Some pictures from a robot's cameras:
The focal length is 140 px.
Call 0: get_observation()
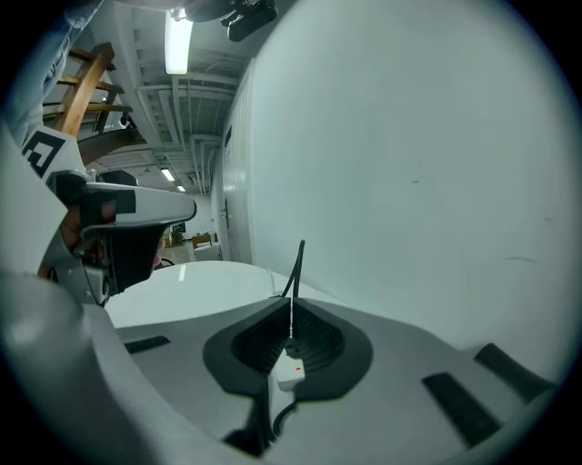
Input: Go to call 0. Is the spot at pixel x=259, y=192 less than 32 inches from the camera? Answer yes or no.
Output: Yes
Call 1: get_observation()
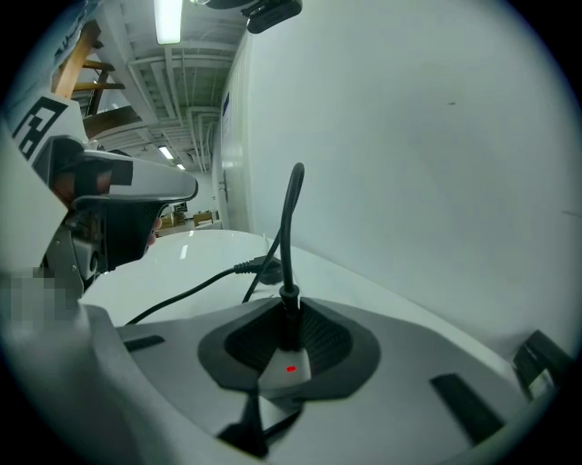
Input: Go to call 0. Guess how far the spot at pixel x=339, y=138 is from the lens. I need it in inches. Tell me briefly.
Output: The camera is 9.3 inches from the spot at pixel x=339, y=138.
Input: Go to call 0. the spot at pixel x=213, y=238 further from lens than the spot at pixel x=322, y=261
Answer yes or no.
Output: Yes
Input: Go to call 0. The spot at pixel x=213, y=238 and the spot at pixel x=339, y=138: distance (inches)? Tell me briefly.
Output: Roughly 157.4 inches in a straight line.
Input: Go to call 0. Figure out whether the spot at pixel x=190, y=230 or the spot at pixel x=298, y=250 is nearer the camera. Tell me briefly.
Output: The spot at pixel x=298, y=250 is nearer the lens.
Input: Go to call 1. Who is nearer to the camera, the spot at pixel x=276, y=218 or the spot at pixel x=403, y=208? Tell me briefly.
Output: The spot at pixel x=403, y=208 is nearer.
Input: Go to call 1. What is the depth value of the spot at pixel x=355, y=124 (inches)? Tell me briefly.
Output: Depth: 6.5 inches.
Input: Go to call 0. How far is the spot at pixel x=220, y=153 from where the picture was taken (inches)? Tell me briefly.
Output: It's roughly 63.2 inches from the lens.
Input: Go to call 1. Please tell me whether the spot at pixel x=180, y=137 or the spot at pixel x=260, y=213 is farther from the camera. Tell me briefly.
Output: The more distant is the spot at pixel x=180, y=137.
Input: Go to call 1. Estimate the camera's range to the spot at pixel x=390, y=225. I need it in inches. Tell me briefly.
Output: 6.3 inches.
